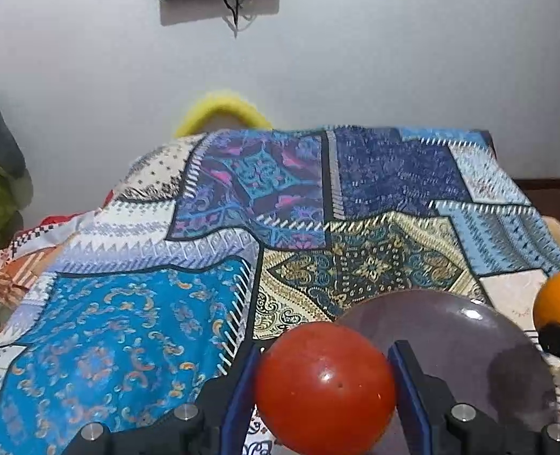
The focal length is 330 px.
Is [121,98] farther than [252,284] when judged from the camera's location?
Yes

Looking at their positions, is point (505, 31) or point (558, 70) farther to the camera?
point (558, 70)

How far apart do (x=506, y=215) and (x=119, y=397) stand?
0.50 m

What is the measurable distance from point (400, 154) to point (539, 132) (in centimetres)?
160.1

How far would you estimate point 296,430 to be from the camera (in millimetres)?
81

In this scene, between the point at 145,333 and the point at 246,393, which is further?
the point at 145,333

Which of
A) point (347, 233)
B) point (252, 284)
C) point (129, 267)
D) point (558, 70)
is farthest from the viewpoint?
point (558, 70)

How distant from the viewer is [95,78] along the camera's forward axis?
1007mm

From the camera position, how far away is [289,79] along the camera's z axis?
3.777ft

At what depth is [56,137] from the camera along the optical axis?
3.559 ft

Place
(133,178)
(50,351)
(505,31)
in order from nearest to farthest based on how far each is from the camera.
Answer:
(50,351)
(133,178)
(505,31)

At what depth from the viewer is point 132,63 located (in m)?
1.01

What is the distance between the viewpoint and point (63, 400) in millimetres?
183

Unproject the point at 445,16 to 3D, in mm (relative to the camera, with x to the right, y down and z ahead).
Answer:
(623, -891, 1025)

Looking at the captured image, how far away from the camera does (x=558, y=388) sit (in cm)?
18.1

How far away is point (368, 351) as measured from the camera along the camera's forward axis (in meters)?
0.10

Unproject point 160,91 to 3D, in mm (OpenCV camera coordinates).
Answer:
(-451, -505, 1096)

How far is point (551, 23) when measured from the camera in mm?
994

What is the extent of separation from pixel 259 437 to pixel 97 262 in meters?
0.28

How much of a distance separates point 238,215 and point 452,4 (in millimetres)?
1323

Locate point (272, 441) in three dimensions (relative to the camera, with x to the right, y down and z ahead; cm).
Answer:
(-0.9, 13.6, 17.9)

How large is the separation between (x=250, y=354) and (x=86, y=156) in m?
1.36

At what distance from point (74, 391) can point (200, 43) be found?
114.2 centimetres
